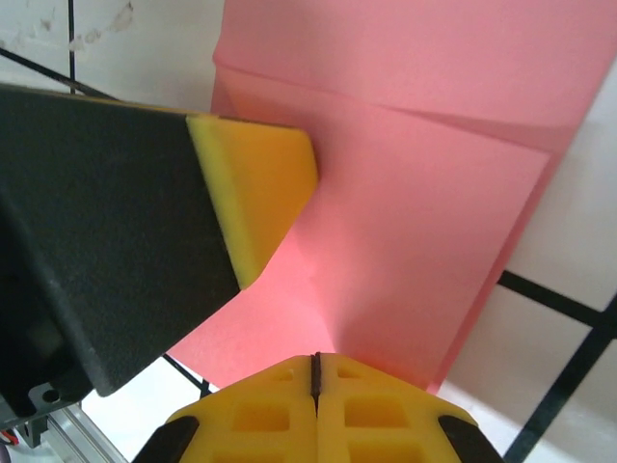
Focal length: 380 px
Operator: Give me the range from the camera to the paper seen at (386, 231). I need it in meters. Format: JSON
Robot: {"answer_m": 0.097}
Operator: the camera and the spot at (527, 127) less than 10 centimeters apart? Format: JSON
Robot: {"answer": true}
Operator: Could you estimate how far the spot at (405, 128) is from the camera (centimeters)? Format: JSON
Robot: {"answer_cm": 8.8}
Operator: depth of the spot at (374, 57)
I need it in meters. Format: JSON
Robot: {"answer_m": 0.089}
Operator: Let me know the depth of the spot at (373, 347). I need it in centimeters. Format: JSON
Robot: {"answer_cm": 10.7}
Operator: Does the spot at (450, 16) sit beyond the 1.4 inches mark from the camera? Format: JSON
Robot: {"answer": true}
